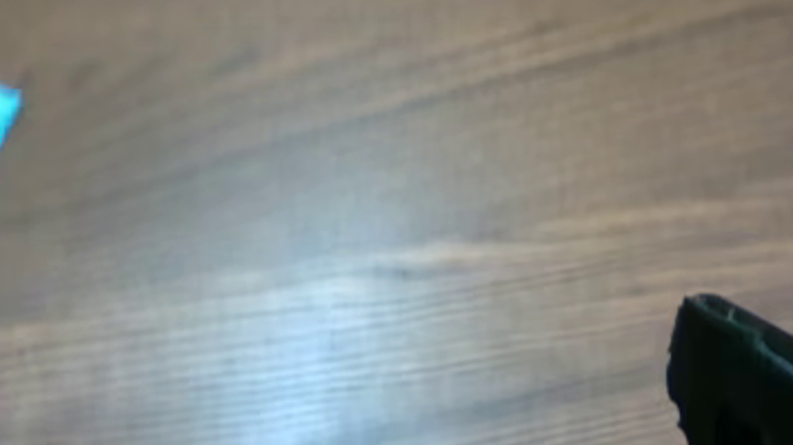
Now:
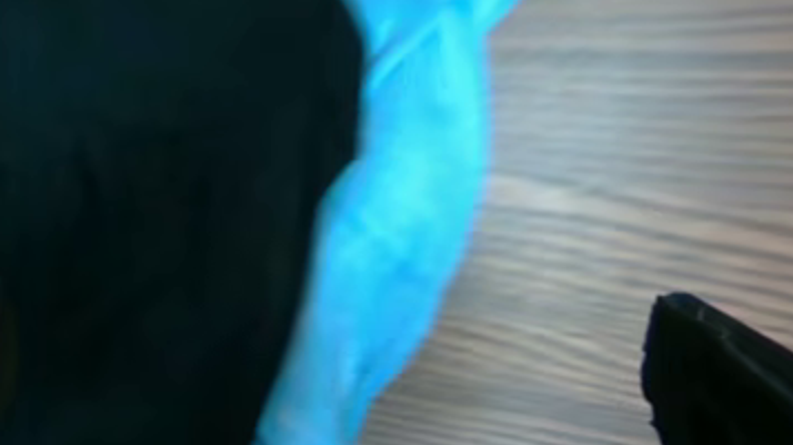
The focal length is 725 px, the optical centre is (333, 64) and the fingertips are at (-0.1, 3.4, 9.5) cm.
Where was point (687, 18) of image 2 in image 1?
[107, 169]
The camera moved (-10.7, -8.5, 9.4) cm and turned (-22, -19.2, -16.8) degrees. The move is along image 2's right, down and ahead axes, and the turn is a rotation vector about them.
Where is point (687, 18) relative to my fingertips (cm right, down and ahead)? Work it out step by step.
Same point in image 1: (107, 169)
Lens distortion: small
Corrected for the turn = (107, 169) rotated by (22, 19.2, 16.8) degrees = (375, -144)
Shift in x = 375 - 687 = -312 px
Pixels from centre = 375 - 333 = 42 px
Depth = (focal length * move right - pixels from centre * move ahead) / shift = (725 * (-10.7) - 42 * 9.4) / (-312) = (-7757.5 - 394.8) / (-312) = -8152.3 / (-312) = 26.1 cm
Right of the camera = (x - centre x) * depth / focal length = (687 - 333) * 26.1 / 725 = 12.7 cm
Down from the camera = (y - centre y) * depth / focal length = (18 - 64) * 26.1 / 725 = -1.7 cm
Offset = (right, down, depth) - fingertips = (12.7, -1.7, 26.1) - (-0.1, 3.4, 9.5) = (12.8, -5.1, 16.6) cm
Would the fingertips close on that exact spot? no
